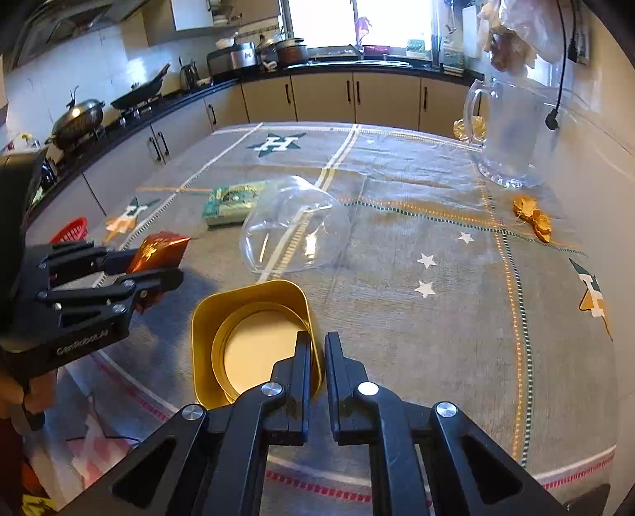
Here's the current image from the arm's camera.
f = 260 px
### Which sits closer to the camera, the square gold tin at <252, 295> or the wrapper at <162, 247>, in this frame?
the square gold tin

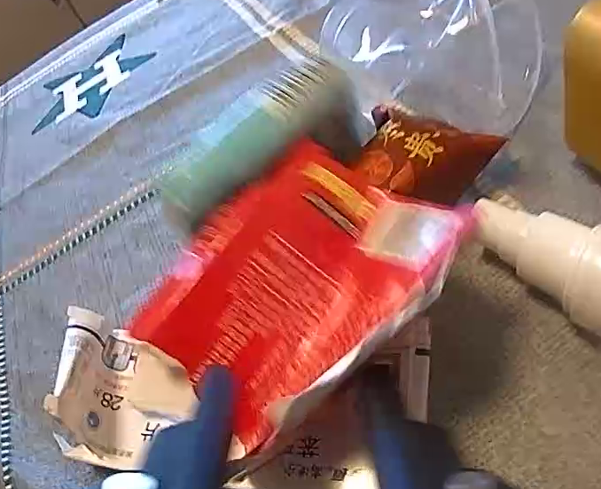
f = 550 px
### Which sits closer to the camera, the red snack wrapper at <297, 272> or the crumpled white packet at <100, 375>, in this frame?
the red snack wrapper

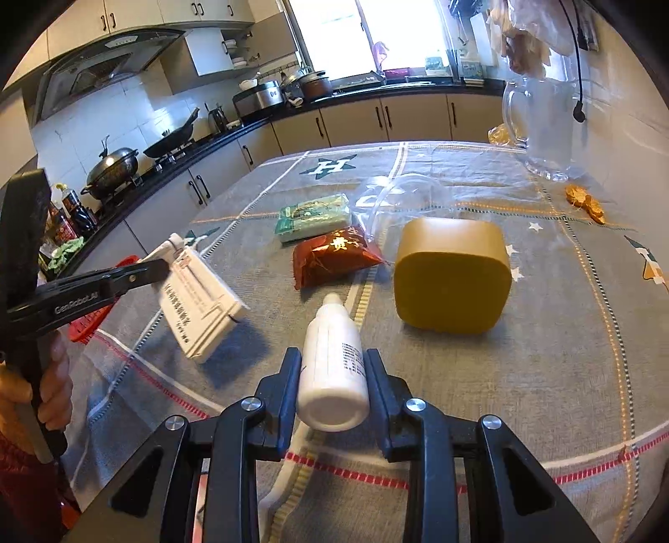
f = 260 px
### Which sits closer to the camera, the white printed box at <201, 301> or the white dropper bottle at <333, 359>, in this frame?
the white dropper bottle

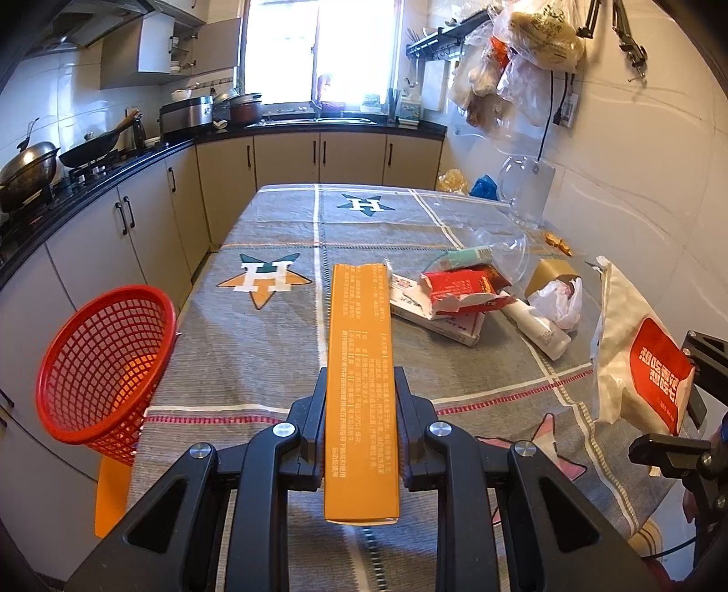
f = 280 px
### Which sits closer to the camera, the long orange cardboard box at <361, 377> or the grey patterned tablecloth at <255, 345>, in this frame?
the long orange cardboard box

